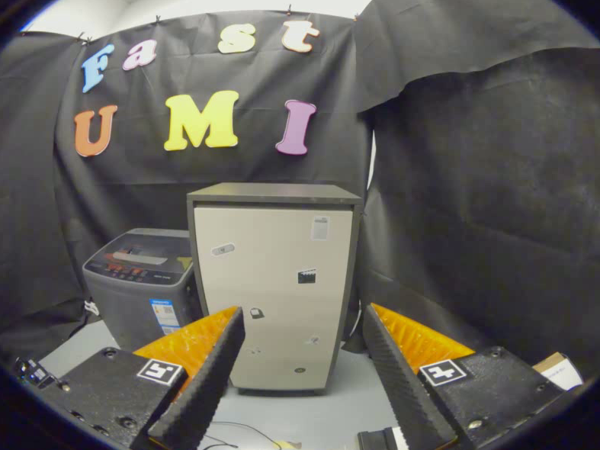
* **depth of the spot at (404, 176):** 82.4 centimetres
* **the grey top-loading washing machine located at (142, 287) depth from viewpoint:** 47.5 centimetres
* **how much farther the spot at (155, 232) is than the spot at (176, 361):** 71.3 centimetres
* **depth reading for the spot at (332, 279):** 56.3 centimetres
